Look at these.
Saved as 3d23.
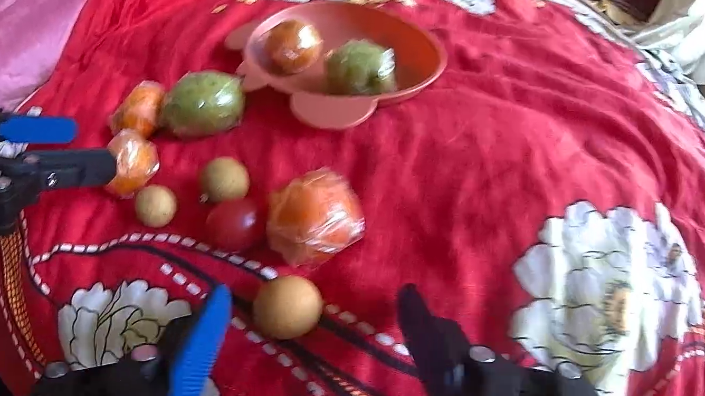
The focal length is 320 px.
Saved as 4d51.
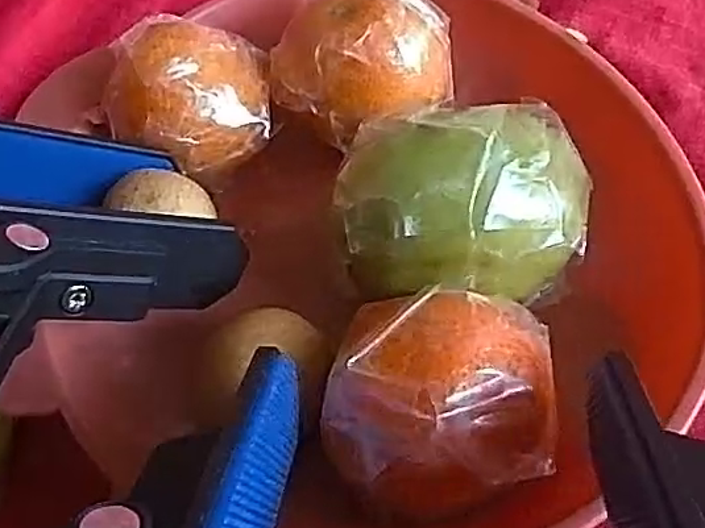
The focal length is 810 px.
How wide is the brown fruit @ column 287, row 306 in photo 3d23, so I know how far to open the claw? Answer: Roughly 2.9 centimetres.
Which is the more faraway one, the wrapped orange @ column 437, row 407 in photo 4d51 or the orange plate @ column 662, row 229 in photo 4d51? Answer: My answer is the orange plate.
